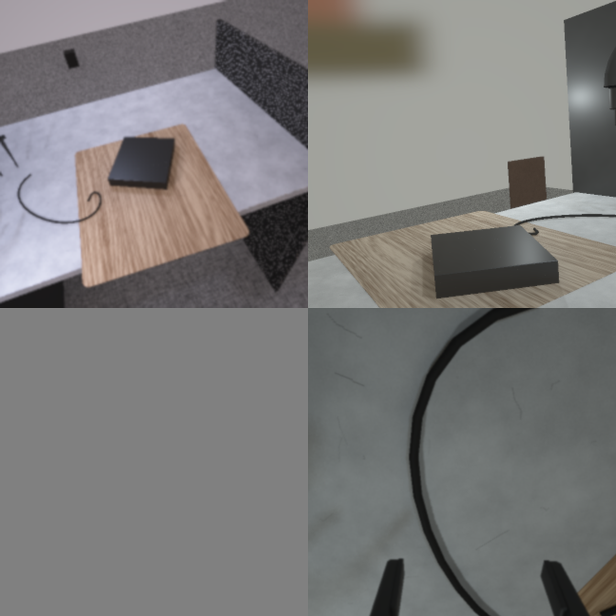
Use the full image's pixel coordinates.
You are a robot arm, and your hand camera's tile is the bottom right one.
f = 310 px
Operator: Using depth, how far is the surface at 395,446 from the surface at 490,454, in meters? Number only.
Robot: 0.062
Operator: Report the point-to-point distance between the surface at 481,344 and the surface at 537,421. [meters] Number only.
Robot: 0.058
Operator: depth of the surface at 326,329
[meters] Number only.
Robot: 0.166
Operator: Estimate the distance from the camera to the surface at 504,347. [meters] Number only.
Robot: 0.177
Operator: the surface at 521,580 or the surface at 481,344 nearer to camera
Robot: surface at 481,344
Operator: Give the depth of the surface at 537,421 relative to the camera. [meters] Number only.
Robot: 0.199
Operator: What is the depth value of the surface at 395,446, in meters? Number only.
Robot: 0.201
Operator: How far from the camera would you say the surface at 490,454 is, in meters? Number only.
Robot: 0.208
